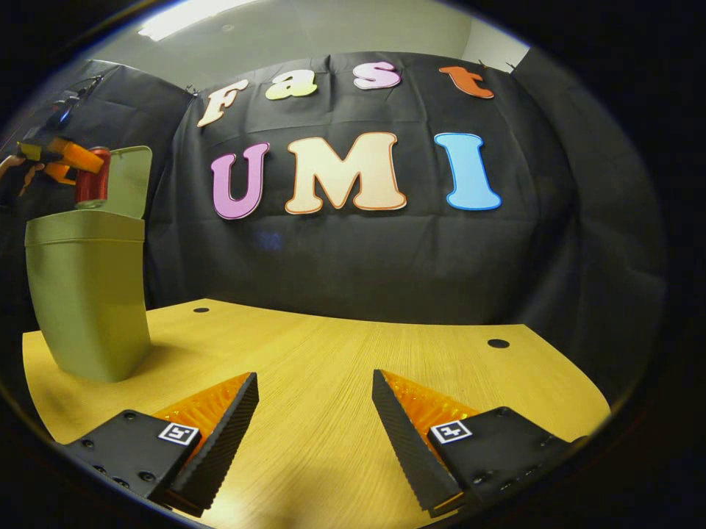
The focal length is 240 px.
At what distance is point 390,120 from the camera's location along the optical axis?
599mm

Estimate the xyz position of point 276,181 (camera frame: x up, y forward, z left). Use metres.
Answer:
(0.305, 0.668, 0.232)

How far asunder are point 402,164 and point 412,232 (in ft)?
0.72

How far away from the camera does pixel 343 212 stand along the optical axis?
626 mm

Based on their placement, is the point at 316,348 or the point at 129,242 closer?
the point at 129,242

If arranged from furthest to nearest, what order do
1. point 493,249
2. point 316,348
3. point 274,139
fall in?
point 274,139 → point 493,249 → point 316,348

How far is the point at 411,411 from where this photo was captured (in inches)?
3.73

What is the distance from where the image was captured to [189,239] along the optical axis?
0.77m

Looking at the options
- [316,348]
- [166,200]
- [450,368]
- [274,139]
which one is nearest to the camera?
[450,368]

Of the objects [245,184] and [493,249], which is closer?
[493,249]

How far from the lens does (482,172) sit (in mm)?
528

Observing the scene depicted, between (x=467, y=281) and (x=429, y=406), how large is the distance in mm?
529

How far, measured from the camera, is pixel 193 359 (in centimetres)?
31.3

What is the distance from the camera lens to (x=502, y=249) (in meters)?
0.52

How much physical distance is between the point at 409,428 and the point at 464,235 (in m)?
0.56

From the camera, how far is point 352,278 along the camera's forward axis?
0.63 meters

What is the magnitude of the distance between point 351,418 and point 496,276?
1.717 ft

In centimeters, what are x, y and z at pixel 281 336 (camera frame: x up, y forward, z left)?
(-18.6, 48.4, 15.8)

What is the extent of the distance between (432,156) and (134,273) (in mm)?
759

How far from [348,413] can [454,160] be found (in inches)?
27.12

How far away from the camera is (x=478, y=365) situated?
34.2 centimetres

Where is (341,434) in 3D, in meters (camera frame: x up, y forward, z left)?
(-0.212, 0.190, 0.002)

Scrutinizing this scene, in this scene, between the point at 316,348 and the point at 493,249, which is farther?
the point at 493,249
